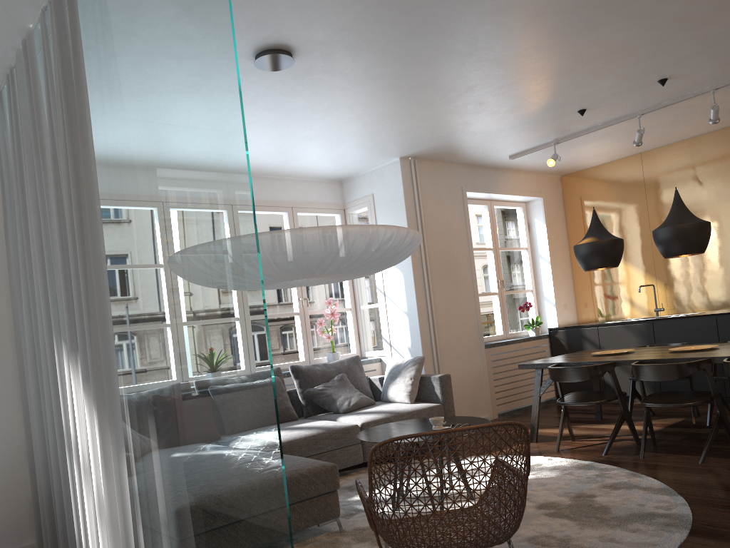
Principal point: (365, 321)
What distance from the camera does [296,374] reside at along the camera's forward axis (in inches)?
224

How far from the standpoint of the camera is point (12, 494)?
153 inches

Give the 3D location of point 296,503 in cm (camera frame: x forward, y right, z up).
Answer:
(339, -37, -98)

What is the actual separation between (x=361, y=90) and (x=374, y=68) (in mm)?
351

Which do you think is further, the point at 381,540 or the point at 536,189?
the point at 536,189

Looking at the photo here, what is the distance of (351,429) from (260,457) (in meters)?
3.00

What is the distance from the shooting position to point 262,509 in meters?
1.92

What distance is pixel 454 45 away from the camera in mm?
3843

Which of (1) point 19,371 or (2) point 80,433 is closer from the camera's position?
(2) point 80,433

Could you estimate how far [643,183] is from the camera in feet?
23.9

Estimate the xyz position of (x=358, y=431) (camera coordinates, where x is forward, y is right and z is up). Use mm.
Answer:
(4918, -47, -856)

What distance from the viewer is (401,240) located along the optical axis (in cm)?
332

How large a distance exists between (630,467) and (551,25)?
113 inches

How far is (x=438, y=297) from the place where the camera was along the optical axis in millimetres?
6459

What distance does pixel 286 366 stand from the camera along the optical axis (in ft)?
20.8

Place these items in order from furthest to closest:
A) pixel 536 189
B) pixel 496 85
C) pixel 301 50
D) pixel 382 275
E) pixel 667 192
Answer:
pixel 536 189 → pixel 667 192 → pixel 382 275 → pixel 496 85 → pixel 301 50

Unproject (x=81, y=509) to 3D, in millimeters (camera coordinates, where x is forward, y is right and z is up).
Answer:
(3014, -1355, -896)

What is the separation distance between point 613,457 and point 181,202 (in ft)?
12.2

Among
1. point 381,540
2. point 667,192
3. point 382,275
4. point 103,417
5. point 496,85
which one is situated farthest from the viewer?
point 667,192

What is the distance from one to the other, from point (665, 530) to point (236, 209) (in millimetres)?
2534

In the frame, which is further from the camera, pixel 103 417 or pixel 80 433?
pixel 80 433

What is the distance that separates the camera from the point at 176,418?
7.76 ft

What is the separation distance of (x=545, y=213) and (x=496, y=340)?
1.75 metres
